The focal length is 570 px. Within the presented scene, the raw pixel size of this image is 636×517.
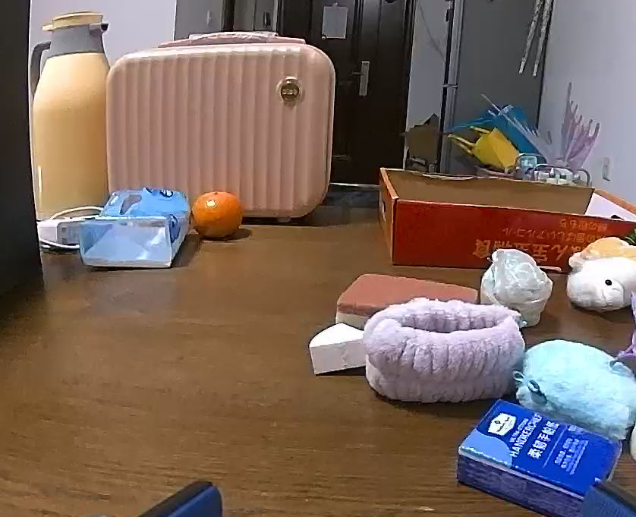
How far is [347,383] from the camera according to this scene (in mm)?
364

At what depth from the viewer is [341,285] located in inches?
21.26

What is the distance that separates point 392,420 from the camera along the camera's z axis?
0.32 metres

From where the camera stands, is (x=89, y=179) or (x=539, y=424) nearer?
(x=539, y=424)

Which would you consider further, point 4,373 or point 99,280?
point 99,280

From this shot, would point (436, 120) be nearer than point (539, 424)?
No

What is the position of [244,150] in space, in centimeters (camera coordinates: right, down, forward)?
(-9.7, -14.1, 72.7)

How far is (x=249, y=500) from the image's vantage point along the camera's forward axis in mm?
256

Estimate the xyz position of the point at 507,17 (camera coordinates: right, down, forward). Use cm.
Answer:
(102.5, -142.9, 294.2)

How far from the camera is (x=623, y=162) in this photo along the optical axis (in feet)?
5.97

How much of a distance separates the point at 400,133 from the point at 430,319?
190.64 inches

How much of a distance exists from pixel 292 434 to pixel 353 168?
16.229 ft

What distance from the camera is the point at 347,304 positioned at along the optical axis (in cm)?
41.4

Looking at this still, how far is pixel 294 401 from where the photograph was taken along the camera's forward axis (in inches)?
13.59

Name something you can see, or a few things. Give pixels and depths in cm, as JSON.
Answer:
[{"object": "pink case", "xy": [221, 133], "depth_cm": 72.3}, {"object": "orange", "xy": [218, 214], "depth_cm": 67.8}, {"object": "open red cardboard box", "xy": [521, 220], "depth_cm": 57.8}, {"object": "cream thermos", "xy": [70, 118], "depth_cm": 74.7}]

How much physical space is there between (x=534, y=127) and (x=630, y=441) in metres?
3.13

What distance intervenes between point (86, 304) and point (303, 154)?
34.5cm

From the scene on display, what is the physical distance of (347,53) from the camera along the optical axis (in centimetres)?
483.1
